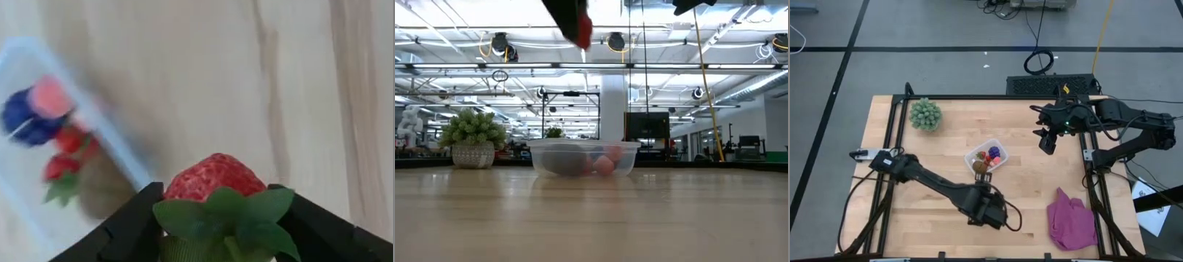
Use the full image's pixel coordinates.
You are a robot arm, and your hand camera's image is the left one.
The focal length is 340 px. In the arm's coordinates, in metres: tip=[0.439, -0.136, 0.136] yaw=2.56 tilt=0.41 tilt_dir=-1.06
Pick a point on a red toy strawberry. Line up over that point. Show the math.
Red toy strawberry: at (213, 174)
Where the gripper would land: (221, 202)
Offset right in the picture ≈ 0.002 m
Offset up in the picture ≈ 0.013 m
Picture right, in the arm's axes = (cos(yaw), sin(yaw)) = (cos(2.56), sin(2.56)) = (-0.836, 0.549)
Picture up, in the arm's axes = (-sin(yaw), cos(yaw)) = (-0.549, -0.836)
Move = offset right × picture right + offset up × picture up = 0.002 × (-0.836, 0.549) + 0.013 × (-0.549, -0.836) = (-0.009, -0.010) m
Goal = tip + move = (0.439, -0.136) + (-0.009, -0.010) = (0.430, -0.146) m
Distance to move = √((-0.009)² + (-0.010)²) = 0.013 m
Lined up to begin with (within 0.02 m)? 0.013 < 0.02, so yes
